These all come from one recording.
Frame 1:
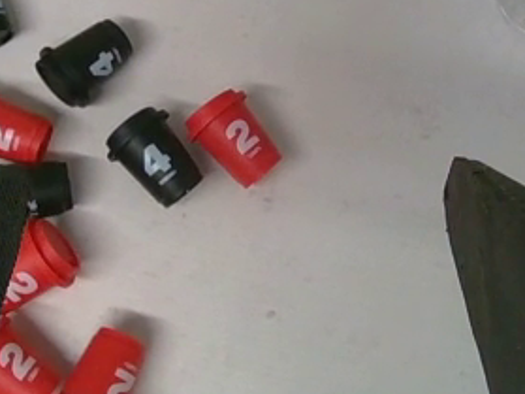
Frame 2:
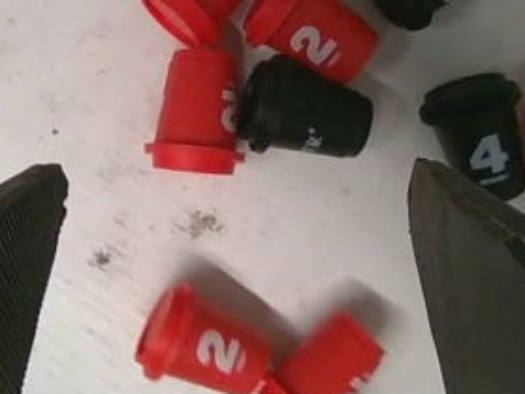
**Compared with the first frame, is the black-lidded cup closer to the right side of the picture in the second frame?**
yes

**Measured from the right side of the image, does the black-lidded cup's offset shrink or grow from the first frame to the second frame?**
shrink

